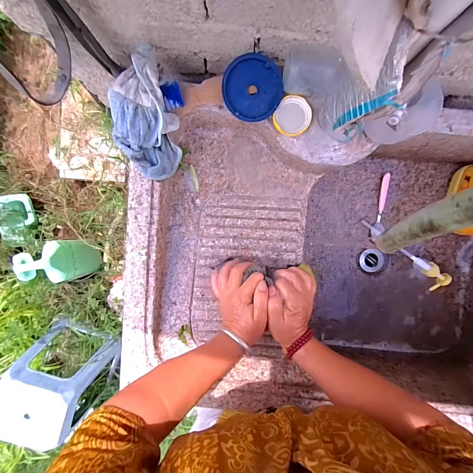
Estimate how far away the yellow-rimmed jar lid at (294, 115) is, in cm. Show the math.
Opposite edges: (291, 95), (291, 137)
Real size: about 6.6 cm
Size in the image = 137 - 95 = 42 px
Focal length: about 260 px
Distance from the camera = focal length * real size / size in the image = 260 * 6.6 / 42 = 40.9 cm
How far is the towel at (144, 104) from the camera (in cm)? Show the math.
Opposite edges: (131, 54), (174, 173)
Real size: about 19.6 cm
Size in the image = sqrt((174 - 131)^2 + (173 - 54)^2) = 127 px
Distance from the camera = focal length * real size / size in the image = 260 * 19.6 / 127 = 40.1 cm
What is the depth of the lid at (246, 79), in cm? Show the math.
Opposite edges: (253, 52), (252, 122)
Real size: about 10.6 cm
Size in the image = sqrt((253 - 252)^2 + (122 - 52)^2) = 70 px
Distance from the camera = focal length * real size / size in the image = 260 * 10.6 / 70 = 39.4 cm
